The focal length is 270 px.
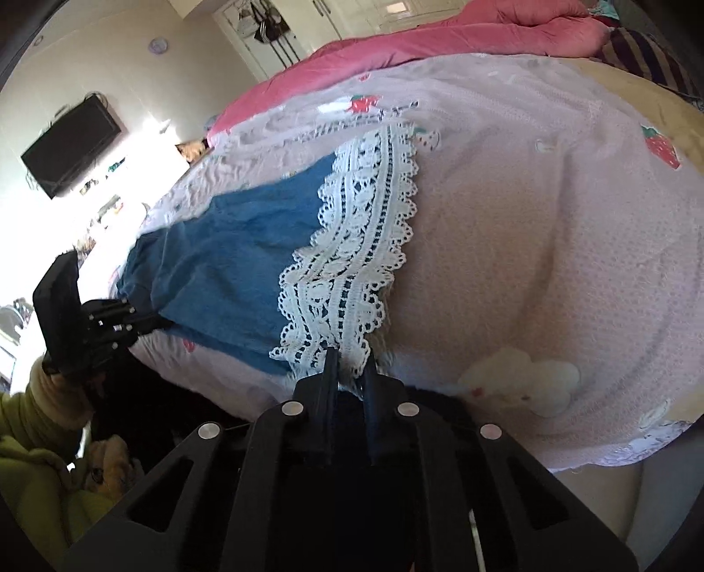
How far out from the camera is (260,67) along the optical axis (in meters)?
2.48

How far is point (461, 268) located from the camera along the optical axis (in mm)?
139

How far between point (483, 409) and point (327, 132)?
0.42 metres

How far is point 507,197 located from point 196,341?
0.28 metres

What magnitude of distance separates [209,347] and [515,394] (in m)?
0.24

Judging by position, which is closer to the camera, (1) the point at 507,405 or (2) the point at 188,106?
(1) the point at 507,405

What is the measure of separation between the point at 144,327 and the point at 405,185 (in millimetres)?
278

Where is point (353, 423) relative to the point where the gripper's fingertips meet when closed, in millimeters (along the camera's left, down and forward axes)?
(-2, 40, 12)

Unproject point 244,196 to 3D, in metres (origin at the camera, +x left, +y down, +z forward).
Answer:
(0.121, -0.108, 0.283)

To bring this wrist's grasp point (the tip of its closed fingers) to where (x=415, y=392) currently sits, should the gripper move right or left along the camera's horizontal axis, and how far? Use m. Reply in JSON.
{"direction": "right", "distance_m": 0.038}

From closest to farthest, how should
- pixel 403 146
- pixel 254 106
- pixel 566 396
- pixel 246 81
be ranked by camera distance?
pixel 566 396
pixel 403 146
pixel 254 106
pixel 246 81

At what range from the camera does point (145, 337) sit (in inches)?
12.40

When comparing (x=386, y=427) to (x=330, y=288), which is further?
(x=330, y=288)

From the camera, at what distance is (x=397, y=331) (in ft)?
0.48

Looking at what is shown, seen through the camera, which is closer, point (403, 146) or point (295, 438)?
point (295, 438)

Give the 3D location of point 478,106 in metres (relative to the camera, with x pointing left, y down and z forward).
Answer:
(-0.149, -0.211, 0.231)

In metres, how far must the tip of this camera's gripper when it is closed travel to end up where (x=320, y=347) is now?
0.02

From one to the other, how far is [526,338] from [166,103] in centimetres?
290.2

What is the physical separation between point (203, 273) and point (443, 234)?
0.704ft

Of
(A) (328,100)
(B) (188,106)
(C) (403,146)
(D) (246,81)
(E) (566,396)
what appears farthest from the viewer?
(D) (246,81)

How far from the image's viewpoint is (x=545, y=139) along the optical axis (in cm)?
15.9

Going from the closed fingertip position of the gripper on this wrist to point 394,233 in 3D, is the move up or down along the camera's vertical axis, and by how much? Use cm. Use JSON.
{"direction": "up", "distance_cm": 6.8}

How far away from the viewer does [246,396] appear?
0.773 feet

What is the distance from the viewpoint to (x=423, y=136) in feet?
0.74

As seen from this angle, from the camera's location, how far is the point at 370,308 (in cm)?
11.9

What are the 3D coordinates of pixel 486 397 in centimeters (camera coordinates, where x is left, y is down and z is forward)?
(-8.0, 6.2, 13.3)

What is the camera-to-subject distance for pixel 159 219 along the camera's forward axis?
1.977ft
